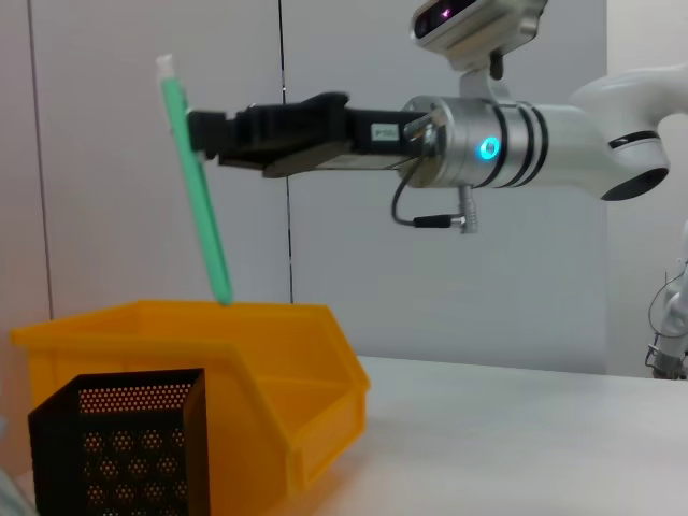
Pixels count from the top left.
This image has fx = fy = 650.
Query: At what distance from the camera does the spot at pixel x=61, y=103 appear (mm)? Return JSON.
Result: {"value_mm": 544}
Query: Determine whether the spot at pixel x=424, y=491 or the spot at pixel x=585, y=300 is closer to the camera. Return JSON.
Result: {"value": "spot at pixel x=424, y=491"}
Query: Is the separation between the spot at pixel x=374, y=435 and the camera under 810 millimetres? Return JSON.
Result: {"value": true}
